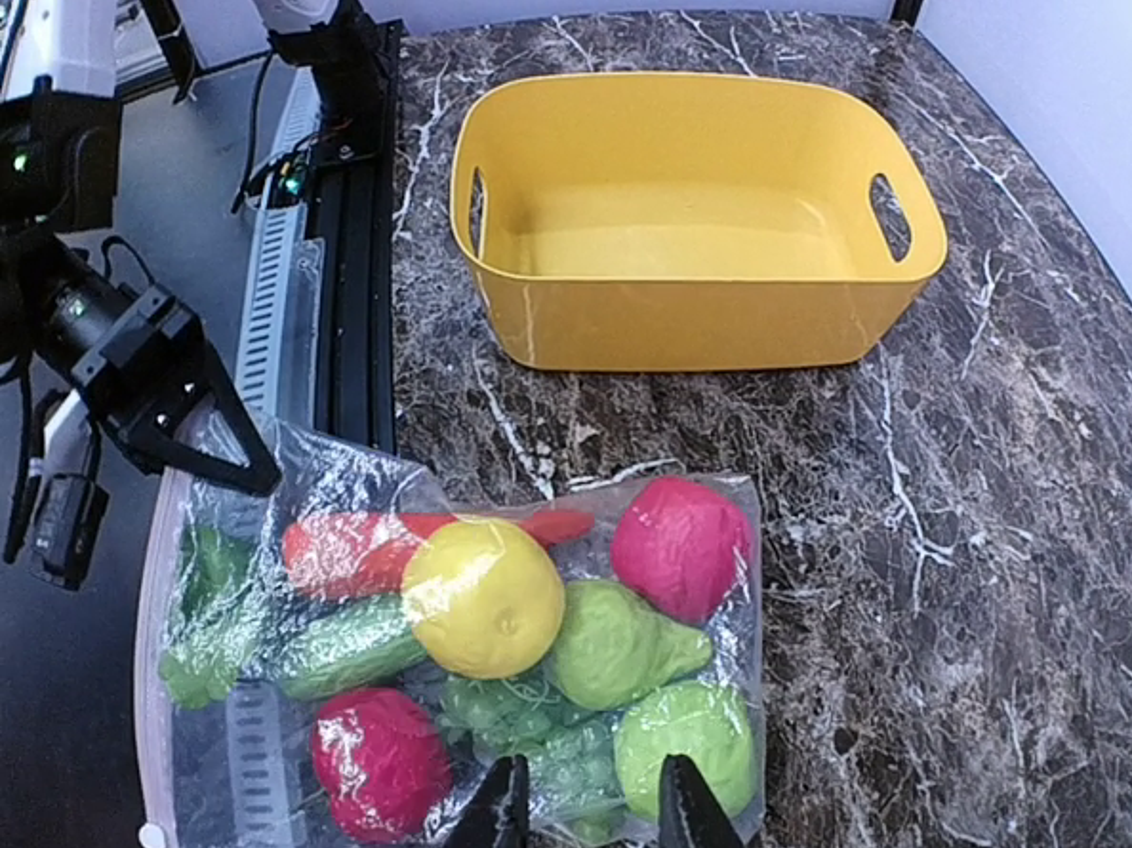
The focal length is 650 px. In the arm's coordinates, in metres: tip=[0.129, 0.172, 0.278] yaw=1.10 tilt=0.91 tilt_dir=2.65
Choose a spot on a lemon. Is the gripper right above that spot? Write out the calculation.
Lemon: at (481, 585)
Where the gripper would land: (585, 764)
Gap right in the picture ≈ -0.046 m
Gap up in the picture ≈ 0.077 m
Picture right, in the arm's axes = (cos(yaw), sin(yaw)) = (cos(1.10), sin(1.10)) = (0.454, 0.891)
Picture up, in the arm's axes = (-sin(yaw), cos(yaw)) = (-0.891, 0.454)
Move = gap right × picture right + gap up × picture up = -0.046 × (0.454, 0.891) + 0.077 × (-0.891, 0.454) = (-0.089, -0.006) m
Goal = tip + move = (0.129, 0.172) + (-0.089, -0.006) = (0.040, 0.166) m
Distance to move = √((-0.089)² + (-0.006)²) = 0.089 m
Lined up (within 0.02 m)? 0.089 ≥ 0.02, so no
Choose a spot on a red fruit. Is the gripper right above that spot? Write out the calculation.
Red fruit: at (378, 751)
Where the gripper would land: (585, 764)
Gap right in the picture ≈ -0.096 m
Gap up in the picture ≈ 0.002 m
Picture right, in the arm's axes = (cos(yaw), sin(yaw)) = (cos(1.10), sin(1.10)) = (0.454, 0.891)
Picture up, in the arm's axes = (-sin(yaw), cos(yaw)) = (-0.891, 0.454)
Move = gap right × picture right + gap up × picture up = -0.096 × (0.454, 0.891) + 0.002 × (-0.891, 0.454) = (-0.045, -0.085) m
Goal = tip + move = (0.129, 0.172) + (-0.045, -0.085) = (0.084, 0.087) m
Distance to move = √((-0.045)² + (-0.085)²) = 0.096 m
Lined up (within 0.02 m)? 0.096 ≥ 0.02, so no
